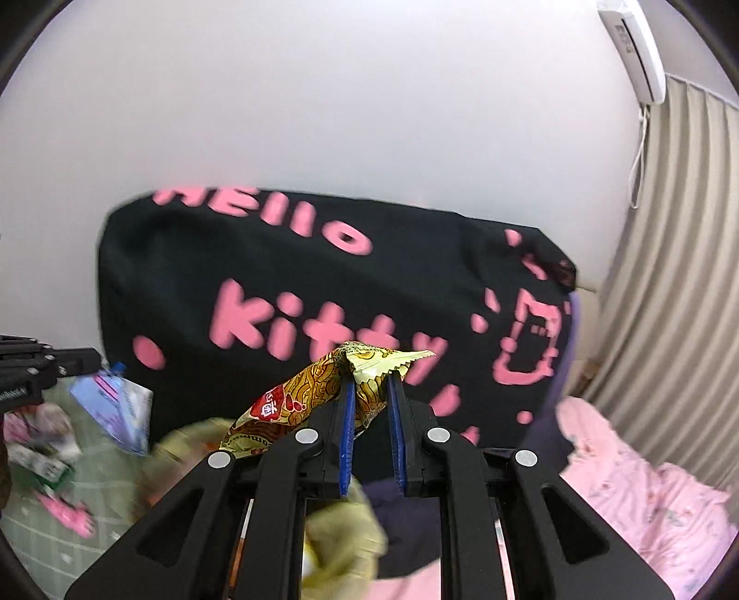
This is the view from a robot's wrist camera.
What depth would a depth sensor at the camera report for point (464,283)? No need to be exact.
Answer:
The camera is 0.40 m from point (464,283).
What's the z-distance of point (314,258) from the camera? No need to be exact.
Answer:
Around 0.29 m.
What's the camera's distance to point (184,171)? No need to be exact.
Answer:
Its depth is about 0.26 m.
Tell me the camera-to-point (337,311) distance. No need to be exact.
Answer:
Approximately 0.30 m.
